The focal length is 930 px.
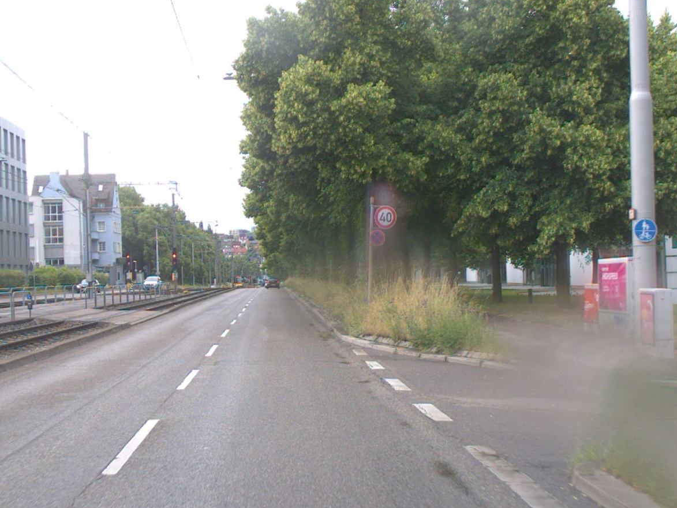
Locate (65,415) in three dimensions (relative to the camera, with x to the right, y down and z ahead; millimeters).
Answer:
(-3112, 1755, 10462)

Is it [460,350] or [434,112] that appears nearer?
[460,350]

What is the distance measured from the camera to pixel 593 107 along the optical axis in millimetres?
29190

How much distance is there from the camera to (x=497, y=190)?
95.0ft

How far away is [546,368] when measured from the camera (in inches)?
639

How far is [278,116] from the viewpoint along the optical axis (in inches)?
1077

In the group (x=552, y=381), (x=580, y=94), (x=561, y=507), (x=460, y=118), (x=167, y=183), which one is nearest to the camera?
(x=561, y=507)

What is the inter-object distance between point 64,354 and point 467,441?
12.0 m

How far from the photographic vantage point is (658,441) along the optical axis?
21.7ft

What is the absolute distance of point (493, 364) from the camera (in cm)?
1679

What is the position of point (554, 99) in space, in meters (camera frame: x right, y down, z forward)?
(6.75, -4.61, 29.67)

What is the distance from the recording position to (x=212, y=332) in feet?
86.5

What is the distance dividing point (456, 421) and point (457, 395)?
8.30 ft

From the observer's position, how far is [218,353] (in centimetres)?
1944

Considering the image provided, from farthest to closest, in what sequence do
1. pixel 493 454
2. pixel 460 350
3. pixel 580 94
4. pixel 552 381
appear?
1. pixel 580 94
2. pixel 460 350
3. pixel 552 381
4. pixel 493 454

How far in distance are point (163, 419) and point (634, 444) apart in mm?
5182

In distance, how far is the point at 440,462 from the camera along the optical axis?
8020 millimetres

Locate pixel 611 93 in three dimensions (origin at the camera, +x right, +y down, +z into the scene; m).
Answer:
(8.67, -4.84, 30.16)

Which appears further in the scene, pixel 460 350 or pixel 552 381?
pixel 460 350

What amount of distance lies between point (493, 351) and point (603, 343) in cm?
319

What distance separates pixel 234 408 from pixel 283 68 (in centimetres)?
2009

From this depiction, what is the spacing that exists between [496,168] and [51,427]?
73.2ft

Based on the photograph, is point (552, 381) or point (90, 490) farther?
point (552, 381)
